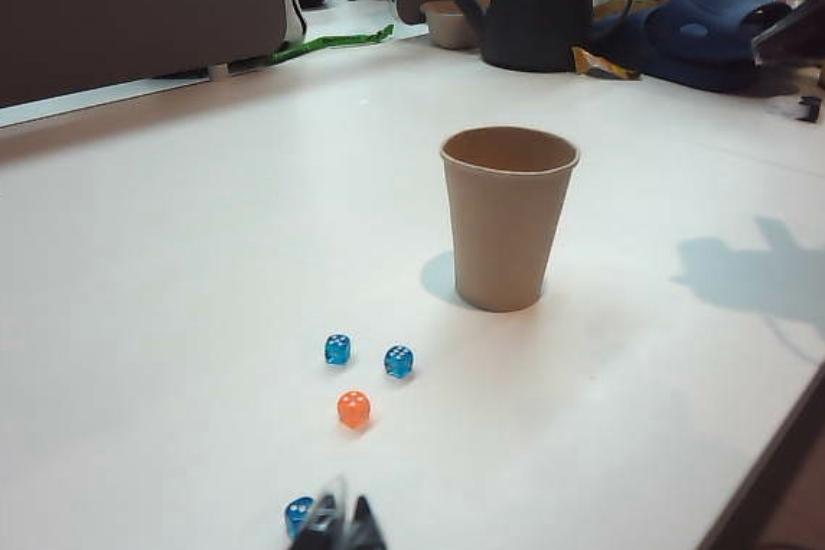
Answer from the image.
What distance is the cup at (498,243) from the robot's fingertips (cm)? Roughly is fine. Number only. 28
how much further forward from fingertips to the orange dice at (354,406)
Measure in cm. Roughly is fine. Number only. 17
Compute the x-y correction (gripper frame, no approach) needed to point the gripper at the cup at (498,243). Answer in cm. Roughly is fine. 6 right, 9 down
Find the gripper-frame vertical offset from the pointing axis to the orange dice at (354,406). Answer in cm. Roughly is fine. 13 down
